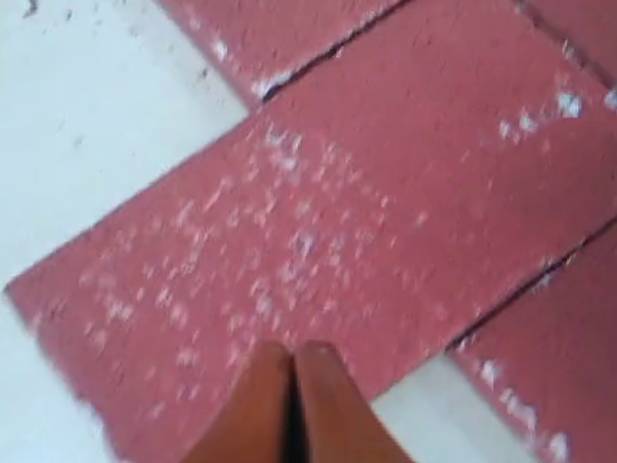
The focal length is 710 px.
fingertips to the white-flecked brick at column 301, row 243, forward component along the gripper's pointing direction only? 142 mm
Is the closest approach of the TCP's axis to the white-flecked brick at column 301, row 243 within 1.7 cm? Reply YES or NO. NO
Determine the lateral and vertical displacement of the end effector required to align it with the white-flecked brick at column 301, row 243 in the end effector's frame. 5 mm right; 33 mm down
